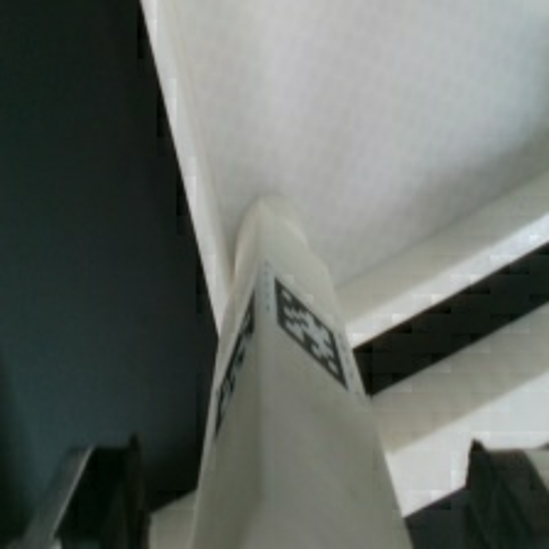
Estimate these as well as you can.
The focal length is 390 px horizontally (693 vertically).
(1) Is the surface at x=515, y=133 in excess of 30 cm from the lens? Return JSON.
Solution: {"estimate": false}
(2) i need the depth for the surface at x=317, y=221
(Unit: cm) Return JSON.
Solution: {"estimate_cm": 18.2}
(3) Range to the surface at x=442, y=87 in cm? Return JSON.
Solution: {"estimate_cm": 17.5}
(4) Length of the straight line joining the surface at x=515, y=133 and the surface at x=317, y=221 in cm? Return JSON.
Solution: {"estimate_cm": 9.5}
(5) The surface at x=268, y=332 is how far from the camera in cm? Return JSON.
Solution: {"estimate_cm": 8.5}
(6) Checking: how far is the surface at x=155, y=417 from my camera right now in cm? Return JSON.
Solution: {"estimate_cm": 19.6}
(7) The surface at x=42, y=381 closer than 10 cm to the lens? Return JSON.
Solution: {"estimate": false}
(8) Checking: how far is the surface at x=177, y=481 from my camera right now in cm? Return JSON.
Solution: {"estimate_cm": 20.3}
